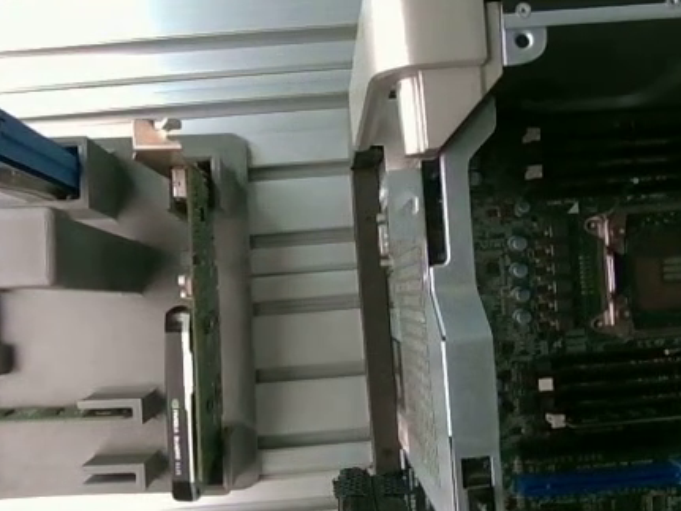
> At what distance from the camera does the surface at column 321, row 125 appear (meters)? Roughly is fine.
It's roughly 0.38 meters from the lens.
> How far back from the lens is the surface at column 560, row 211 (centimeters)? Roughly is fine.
36 centimeters.
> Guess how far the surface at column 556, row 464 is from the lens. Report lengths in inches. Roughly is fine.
14 inches.
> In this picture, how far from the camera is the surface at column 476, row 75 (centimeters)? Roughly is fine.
Close to 21 centimeters.
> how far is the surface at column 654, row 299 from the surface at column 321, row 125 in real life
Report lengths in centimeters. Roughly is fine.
Close to 22 centimeters.
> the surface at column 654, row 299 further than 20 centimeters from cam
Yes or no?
yes
